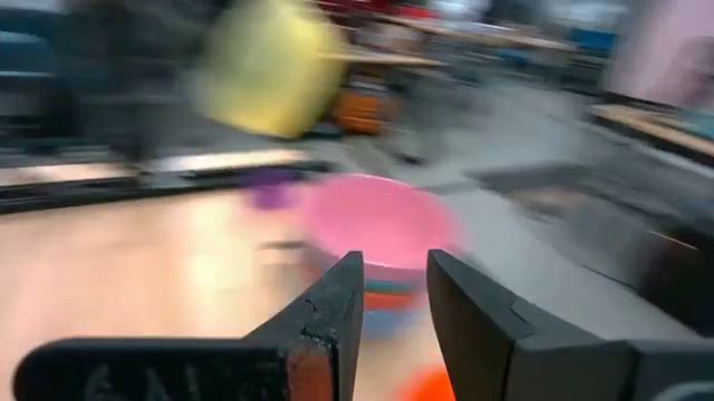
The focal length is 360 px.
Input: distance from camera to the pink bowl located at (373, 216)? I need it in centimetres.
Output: 39.0
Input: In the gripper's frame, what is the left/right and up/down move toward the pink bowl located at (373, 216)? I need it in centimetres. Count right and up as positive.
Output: [0.5, -9.5]
